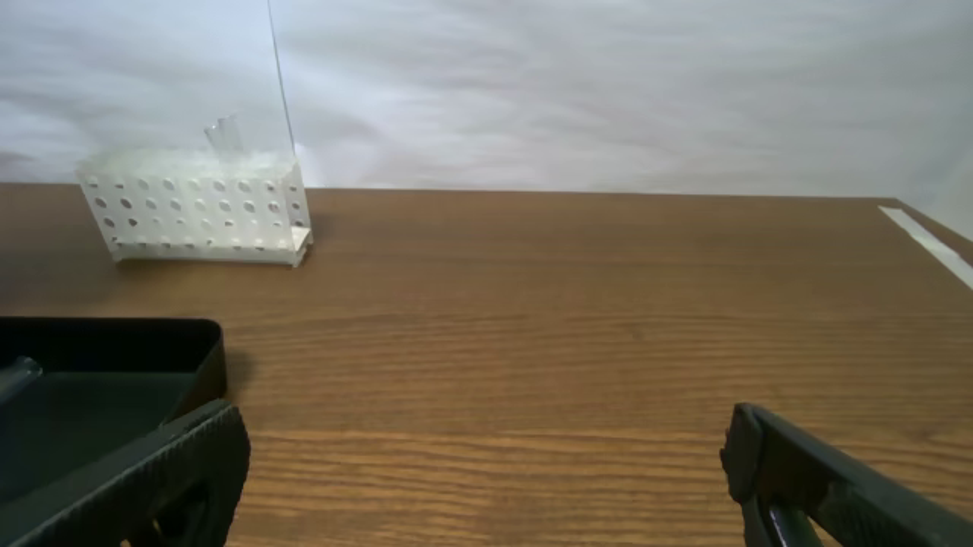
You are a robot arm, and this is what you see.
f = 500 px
left or right from the jaws to the black tray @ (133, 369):
left
left or right from the jaws to the white rack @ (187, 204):
left
fingertips to the white rack along approach axis (mm):
342
the black tray ahead of fingertips along the approach axis (mm):
192
